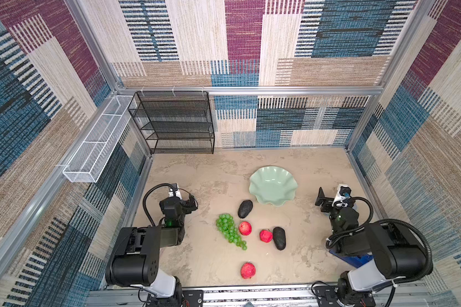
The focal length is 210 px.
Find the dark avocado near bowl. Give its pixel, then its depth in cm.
(245, 207), 93.3 cm
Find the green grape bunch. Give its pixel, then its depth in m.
(225, 223), 0.888 m
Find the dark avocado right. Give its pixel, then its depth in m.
(279, 238), 0.858 m
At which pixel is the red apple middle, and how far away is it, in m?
(245, 228), 0.877 m
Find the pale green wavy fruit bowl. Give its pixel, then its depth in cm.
(272, 185), 103.7 cm
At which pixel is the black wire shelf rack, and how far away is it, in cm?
(172, 122), 112.8 cm
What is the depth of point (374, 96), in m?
0.99
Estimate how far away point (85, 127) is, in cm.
76.9
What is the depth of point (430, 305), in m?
0.74
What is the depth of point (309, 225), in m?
0.94
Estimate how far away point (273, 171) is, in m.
1.06
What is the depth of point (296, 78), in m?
0.95
